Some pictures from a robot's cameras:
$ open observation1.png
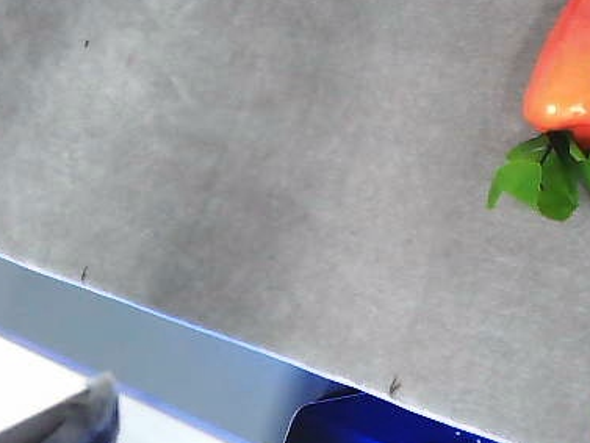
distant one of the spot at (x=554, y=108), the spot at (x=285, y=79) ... The spot at (x=285, y=79).
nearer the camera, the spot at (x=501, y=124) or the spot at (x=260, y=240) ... The spot at (x=501, y=124).
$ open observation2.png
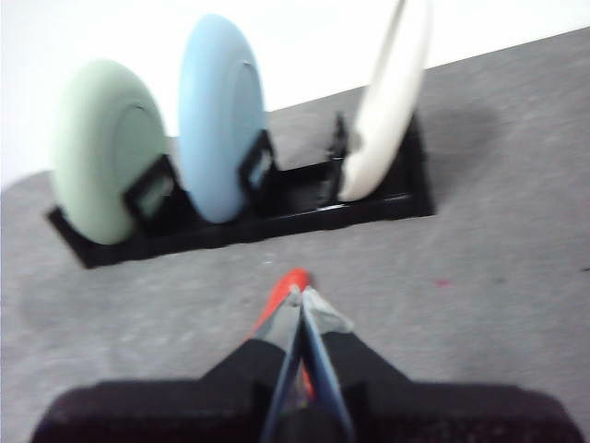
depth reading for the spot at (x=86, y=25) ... 72 cm.
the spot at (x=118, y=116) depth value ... 41 cm.
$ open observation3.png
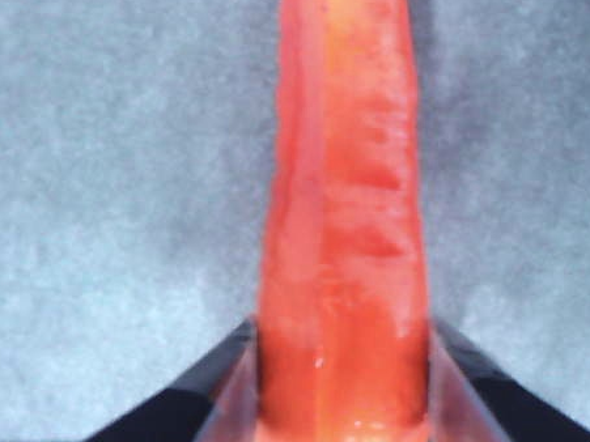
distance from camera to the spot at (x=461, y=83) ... 14 cm.
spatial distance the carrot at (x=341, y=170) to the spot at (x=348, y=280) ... 2 cm.
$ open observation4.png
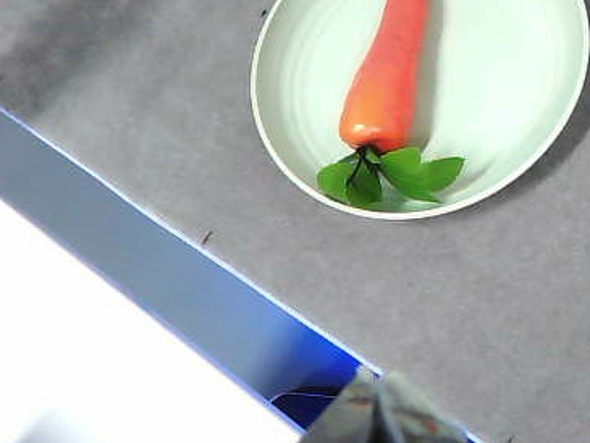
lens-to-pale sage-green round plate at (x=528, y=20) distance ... 42 cm.
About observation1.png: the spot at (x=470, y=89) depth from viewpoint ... 36 cm.
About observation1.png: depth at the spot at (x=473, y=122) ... 35 cm.
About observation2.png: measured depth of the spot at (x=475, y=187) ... 38 cm.
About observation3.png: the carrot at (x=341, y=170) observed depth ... 11 cm.
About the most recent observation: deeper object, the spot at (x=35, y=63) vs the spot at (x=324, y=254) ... The spot at (x=35, y=63).
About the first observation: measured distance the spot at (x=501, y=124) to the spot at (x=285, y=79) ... 13 cm.
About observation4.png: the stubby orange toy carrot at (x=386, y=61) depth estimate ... 42 cm.
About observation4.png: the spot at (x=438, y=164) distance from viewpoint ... 40 cm.
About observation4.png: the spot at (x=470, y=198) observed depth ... 39 cm.
